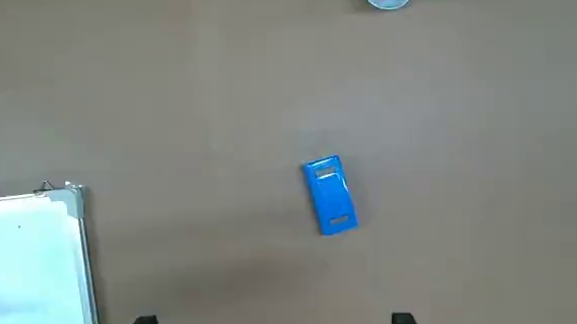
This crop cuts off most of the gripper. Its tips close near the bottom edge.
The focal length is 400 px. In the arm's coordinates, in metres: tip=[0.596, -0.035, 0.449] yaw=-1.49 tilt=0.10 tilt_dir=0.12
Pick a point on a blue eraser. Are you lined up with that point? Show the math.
Blue eraser: at (325, 174)
Where the gripper would land: (297, 209)
Error right in the image ≈ 0.040 m
Error up in the image ≈ 0.053 m
Image right, in the arm's axes = (cos(yaw), sin(yaw)) = (cos(-1.49), sin(-1.49)) = (0.081, -0.997)
Image up, in the arm's axes = (-sin(yaw), cos(yaw)) = (0.997, 0.081)
Move = error right * image right + error up * image up = 0.040 * (0.081, -0.997) + 0.053 * (0.997, 0.081) = (0.056, -0.036) m
New position = tip + move = (0.596, -0.035) + (0.056, -0.036) = (0.652, -0.071) m
Distance to move = sqrt(0.056^2 + (-0.036)^2) = 0.067 m
Lined up (within 0.02 m)? 0.067 >= 0.02, so no
